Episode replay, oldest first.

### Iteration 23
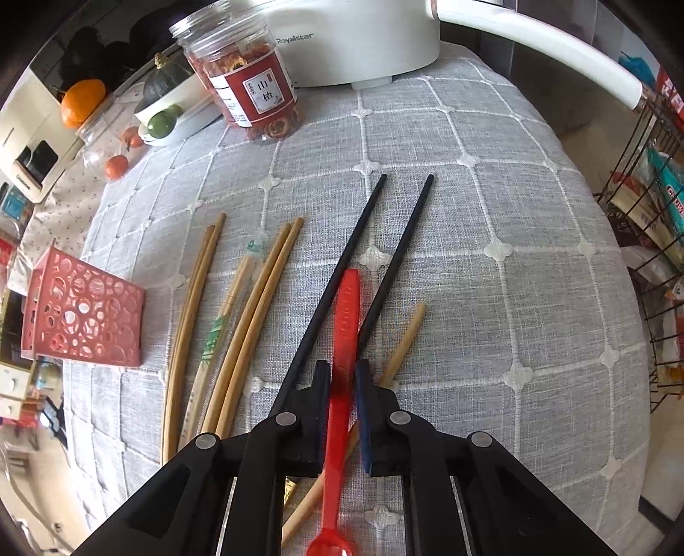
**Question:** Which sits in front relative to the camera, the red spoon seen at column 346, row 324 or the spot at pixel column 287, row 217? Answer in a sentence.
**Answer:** In this photo, of the red spoon seen at column 346, row 324 and the spot at pixel column 287, row 217, the one closer to the camera is the red spoon seen at column 346, row 324.

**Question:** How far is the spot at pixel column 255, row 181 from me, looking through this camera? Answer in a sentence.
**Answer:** Seen from the camera, the spot at pixel column 255, row 181 lies at a depth of 17.9 cm.


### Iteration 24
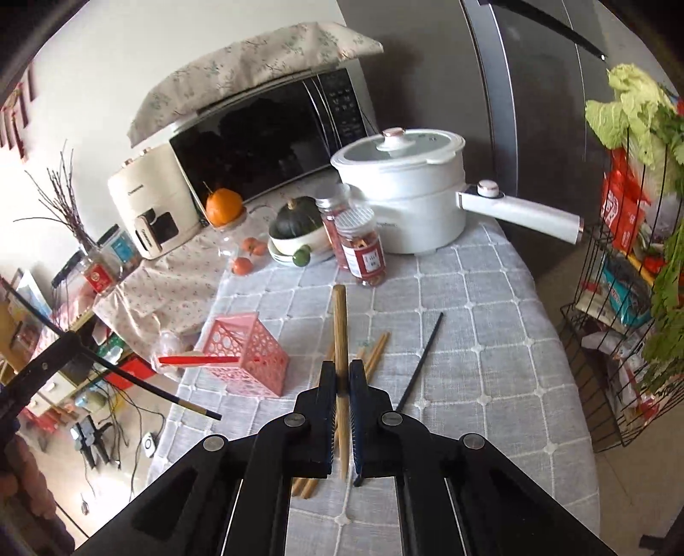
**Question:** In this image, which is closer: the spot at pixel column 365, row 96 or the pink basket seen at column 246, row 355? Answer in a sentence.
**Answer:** Of the spot at pixel column 365, row 96 and the pink basket seen at column 246, row 355, the one in front from the camera's view is the pink basket seen at column 246, row 355.

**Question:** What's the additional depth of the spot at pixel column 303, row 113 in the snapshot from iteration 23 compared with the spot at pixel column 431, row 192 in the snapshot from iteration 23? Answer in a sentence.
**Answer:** The difference in camera distance, the spot at pixel column 303, row 113 in the snapshot from iteration 23 minus the spot at pixel column 431, row 192 in the snapshot from iteration 23, is 4.7 cm.

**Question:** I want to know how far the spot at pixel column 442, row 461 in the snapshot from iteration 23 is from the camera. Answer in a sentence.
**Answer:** The distance from the camera to the spot at pixel column 442, row 461 in the snapshot from iteration 23 is 5.7 cm.


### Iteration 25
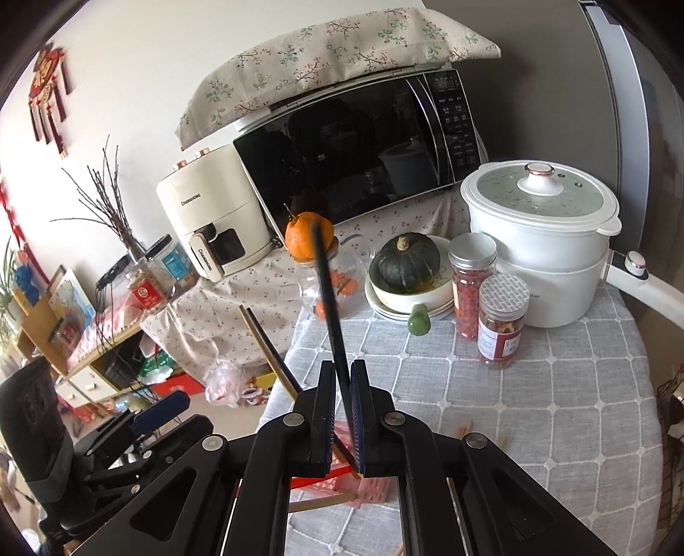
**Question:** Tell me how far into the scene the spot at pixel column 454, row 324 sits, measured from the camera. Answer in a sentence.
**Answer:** Seen from the camera, the spot at pixel column 454, row 324 lies at a depth of 37.2 cm.


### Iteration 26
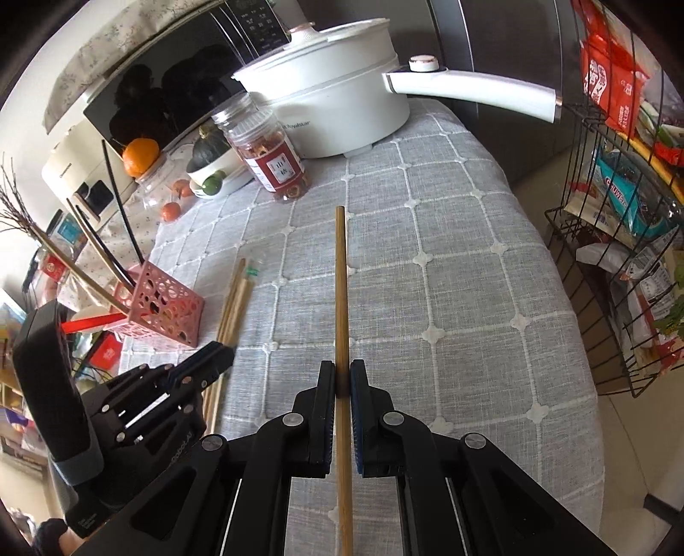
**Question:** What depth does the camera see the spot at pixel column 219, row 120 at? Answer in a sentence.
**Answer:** The range from the camera to the spot at pixel column 219, row 120 is 24.5 cm.

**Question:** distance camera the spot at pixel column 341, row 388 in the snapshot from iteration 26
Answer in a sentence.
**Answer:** Relative to the camera, the spot at pixel column 341, row 388 in the snapshot from iteration 26 sits at a depth of 10.8 cm.

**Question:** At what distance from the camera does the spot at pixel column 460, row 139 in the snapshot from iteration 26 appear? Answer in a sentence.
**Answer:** The range from the camera to the spot at pixel column 460, row 139 in the snapshot from iteration 26 is 27.6 cm.


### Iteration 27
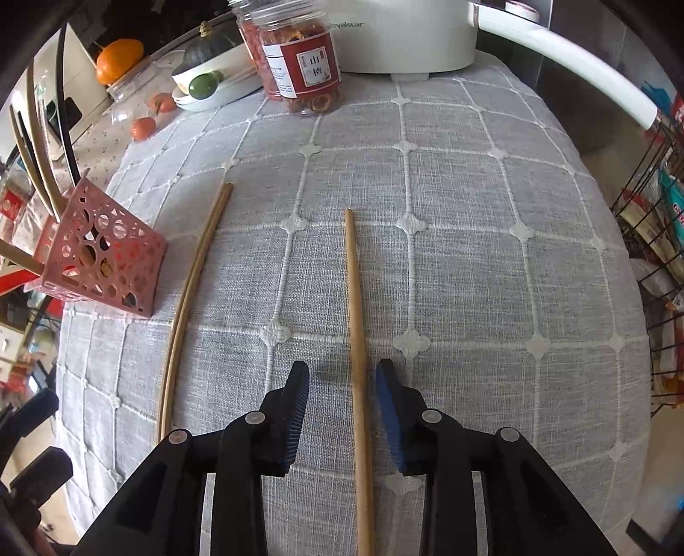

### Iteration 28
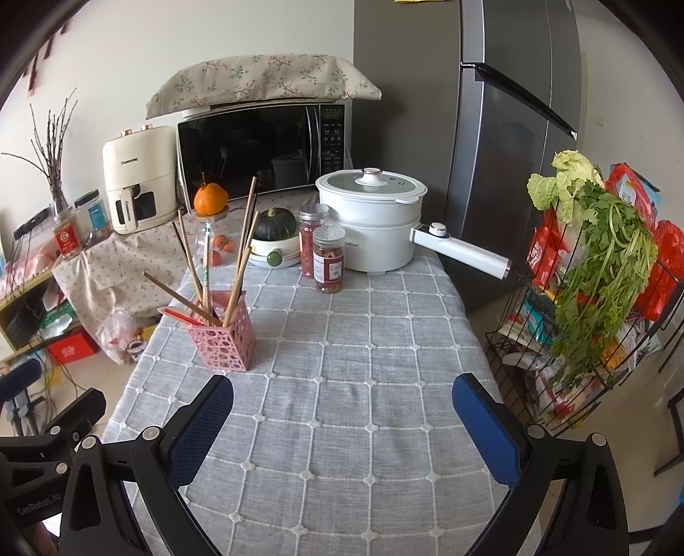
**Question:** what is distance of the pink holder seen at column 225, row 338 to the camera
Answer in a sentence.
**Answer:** The pink holder seen at column 225, row 338 lies at roughly 30.9 cm from the camera.

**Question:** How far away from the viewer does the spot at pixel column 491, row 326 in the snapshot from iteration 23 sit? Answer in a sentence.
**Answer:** In camera coordinates, the spot at pixel column 491, row 326 in the snapshot from iteration 23 has a depth of 11.7 cm.

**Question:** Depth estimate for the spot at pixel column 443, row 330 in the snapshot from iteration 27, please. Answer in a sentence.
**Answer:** Seen from the camera, the spot at pixel column 443, row 330 in the snapshot from iteration 27 lies at a depth of 12.3 cm.

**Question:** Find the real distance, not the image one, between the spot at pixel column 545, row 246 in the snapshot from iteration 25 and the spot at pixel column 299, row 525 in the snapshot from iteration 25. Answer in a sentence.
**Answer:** The estimated distance from the spot at pixel column 299, row 525 in the snapshot from iteration 25 to the spot at pixel column 545, row 246 in the snapshot from iteration 25 is 42.2 cm.

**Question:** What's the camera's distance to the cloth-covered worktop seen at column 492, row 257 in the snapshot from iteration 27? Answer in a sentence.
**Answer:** The camera's distance to the cloth-covered worktop seen at column 492, row 257 in the snapshot from iteration 27 comes out to 12.9 cm.

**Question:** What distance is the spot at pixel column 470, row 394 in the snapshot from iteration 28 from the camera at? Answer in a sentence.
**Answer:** The distance between the lens and the spot at pixel column 470, row 394 in the snapshot from iteration 28 is 9.0 cm.

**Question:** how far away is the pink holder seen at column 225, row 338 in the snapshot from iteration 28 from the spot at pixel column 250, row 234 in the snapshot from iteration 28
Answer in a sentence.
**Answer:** As the crow flies, the spot at pixel column 250, row 234 in the snapshot from iteration 28 to the pink holder seen at column 225, row 338 in the snapshot from iteration 28 is 13.5 cm.

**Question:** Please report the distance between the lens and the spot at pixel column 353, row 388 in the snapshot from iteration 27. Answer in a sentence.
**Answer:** The spot at pixel column 353, row 388 in the snapshot from iteration 27 is at a depth of 12.0 cm.

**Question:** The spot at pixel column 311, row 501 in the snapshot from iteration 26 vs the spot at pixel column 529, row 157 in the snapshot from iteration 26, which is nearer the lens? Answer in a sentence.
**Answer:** In the comparison between the spot at pixel column 311, row 501 in the snapshot from iteration 26 and the spot at pixel column 529, row 157 in the snapshot from iteration 26, the closer to the camera is the spot at pixel column 311, row 501 in the snapshot from iteration 26.

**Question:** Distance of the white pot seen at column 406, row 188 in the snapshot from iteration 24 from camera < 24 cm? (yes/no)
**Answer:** No.

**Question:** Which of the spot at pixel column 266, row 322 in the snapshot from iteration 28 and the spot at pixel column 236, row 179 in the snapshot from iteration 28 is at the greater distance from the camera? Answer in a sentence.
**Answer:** Measured from the camera, the farther of the spot at pixel column 266, row 322 in the snapshot from iteration 28 and the spot at pixel column 236, row 179 in the snapshot from iteration 28 is the spot at pixel column 236, row 179 in the snapshot from iteration 28.

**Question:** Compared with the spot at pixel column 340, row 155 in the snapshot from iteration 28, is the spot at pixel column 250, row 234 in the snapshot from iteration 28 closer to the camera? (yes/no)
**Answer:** Yes.

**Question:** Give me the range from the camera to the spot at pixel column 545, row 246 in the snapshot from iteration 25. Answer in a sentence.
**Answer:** The spot at pixel column 545, row 246 in the snapshot from iteration 25 is at a depth of 21.2 cm.

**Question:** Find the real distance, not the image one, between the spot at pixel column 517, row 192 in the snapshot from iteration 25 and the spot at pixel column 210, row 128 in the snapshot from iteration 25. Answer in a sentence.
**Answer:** Going straight from the spot at pixel column 517, row 192 in the snapshot from iteration 25 to the spot at pixel column 210, row 128 in the snapshot from iteration 25 covers 44.7 cm.

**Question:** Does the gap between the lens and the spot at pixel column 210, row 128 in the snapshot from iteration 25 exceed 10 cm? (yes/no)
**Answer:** Yes.

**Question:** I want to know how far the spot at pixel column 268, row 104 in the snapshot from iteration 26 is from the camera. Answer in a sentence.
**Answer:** The z-distance from the camera to the spot at pixel column 268, row 104 in the snapshot from iteration 26 is 25.0 cm.

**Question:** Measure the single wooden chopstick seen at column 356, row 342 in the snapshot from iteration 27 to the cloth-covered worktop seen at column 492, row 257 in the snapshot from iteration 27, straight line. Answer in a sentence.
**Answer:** From the single wooden chopstick seen at column 356, row 342 in the snapshot from iteration 27 to the cloth-covered worktop seen at column 492, row 257 in the snapshot from iteration 27 it is 8.9 cm.

